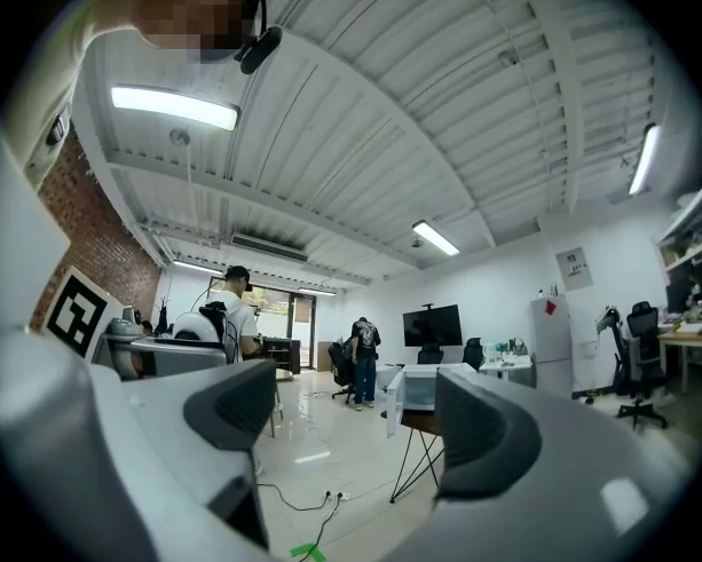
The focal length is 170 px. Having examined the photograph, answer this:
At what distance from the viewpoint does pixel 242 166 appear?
1659 millimetres

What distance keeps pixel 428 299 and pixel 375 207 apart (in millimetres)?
2464

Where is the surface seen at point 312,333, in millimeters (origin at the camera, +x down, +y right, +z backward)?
(1551, -1144, -4905)

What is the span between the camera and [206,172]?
1630mm

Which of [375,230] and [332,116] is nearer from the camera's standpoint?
[332,116]

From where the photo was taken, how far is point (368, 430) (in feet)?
5.68

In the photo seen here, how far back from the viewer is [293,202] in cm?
231.1

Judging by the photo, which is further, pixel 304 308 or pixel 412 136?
pixel 304 308

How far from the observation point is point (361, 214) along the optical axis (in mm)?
2528

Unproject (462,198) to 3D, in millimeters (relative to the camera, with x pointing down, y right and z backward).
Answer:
(-1083, 1469, -1900)

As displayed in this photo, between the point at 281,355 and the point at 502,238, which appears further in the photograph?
the point at 281,355

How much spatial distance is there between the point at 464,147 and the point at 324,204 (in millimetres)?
1931

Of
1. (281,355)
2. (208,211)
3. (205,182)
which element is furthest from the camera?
(281,355)

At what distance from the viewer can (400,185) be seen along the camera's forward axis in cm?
198.6

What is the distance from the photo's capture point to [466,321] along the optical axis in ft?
9.80

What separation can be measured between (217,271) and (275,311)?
6.233 ft

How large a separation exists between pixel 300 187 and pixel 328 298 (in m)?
3.73

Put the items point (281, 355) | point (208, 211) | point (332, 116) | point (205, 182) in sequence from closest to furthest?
point (332, 116) < point (205, 182) < point (208, 211) < point (281, 355)

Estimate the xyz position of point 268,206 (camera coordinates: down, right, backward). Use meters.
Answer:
(-1.011, -1.132, -2.117)

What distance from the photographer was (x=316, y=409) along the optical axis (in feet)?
7.45

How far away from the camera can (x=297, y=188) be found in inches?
81.48

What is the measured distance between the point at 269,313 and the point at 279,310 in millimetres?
296

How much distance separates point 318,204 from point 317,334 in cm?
372.7
